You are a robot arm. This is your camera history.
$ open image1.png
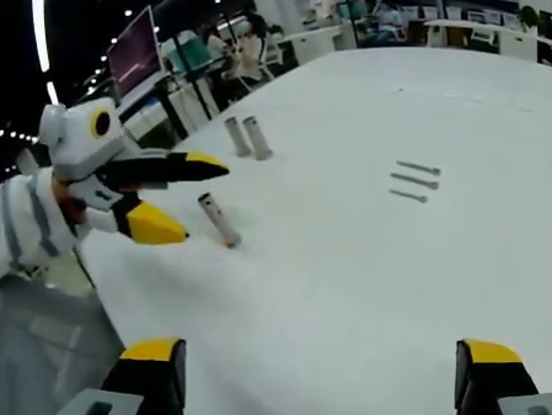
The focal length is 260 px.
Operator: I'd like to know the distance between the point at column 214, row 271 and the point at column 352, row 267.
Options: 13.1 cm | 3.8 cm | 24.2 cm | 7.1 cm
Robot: 13.1 cm
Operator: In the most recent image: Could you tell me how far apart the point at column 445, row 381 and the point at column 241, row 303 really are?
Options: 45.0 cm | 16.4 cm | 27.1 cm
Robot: 16.4 cm
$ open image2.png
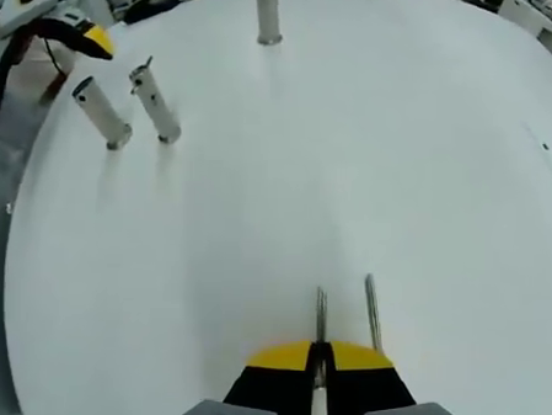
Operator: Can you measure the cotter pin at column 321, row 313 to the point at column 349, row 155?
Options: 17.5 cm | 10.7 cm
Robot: 10.7 cm
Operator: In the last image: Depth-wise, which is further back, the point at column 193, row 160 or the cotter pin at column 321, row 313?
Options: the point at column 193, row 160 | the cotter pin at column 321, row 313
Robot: the point at column 193, row 160
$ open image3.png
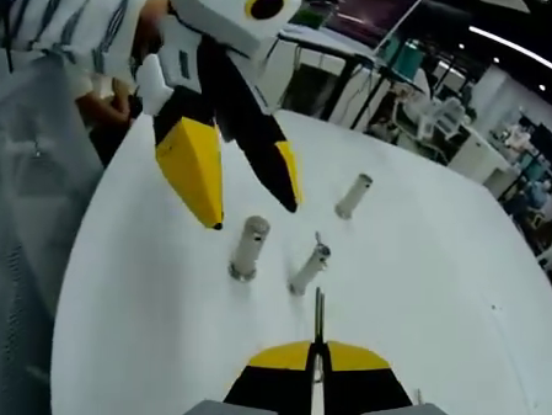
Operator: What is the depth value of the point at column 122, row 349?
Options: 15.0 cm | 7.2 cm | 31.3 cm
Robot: 15.0 cm
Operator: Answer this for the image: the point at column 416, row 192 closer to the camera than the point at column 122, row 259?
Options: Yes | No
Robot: No
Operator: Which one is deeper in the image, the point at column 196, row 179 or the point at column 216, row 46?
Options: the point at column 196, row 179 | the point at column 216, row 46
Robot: the point at column 216, row 46
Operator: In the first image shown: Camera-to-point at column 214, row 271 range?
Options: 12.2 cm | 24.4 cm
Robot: 24.4 cm
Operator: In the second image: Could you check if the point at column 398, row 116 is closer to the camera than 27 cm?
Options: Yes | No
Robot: Yes
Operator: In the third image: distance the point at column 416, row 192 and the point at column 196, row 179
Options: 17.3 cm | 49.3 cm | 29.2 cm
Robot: 49.3 cm
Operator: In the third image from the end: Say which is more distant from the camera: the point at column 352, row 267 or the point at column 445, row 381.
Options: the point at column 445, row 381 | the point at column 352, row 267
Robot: the point at column 352, row 267
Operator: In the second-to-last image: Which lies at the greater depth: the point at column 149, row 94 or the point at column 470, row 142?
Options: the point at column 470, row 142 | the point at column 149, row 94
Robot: the point at column 470, row 142
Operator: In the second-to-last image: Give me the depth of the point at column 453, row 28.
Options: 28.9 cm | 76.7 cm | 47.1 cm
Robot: 28.9 cm
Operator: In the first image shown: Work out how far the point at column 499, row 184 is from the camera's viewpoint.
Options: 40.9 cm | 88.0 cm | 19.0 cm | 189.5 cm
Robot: 19.0 cm
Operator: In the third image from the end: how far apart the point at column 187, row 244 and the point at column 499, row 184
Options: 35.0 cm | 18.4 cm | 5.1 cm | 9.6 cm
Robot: 35.0 cm
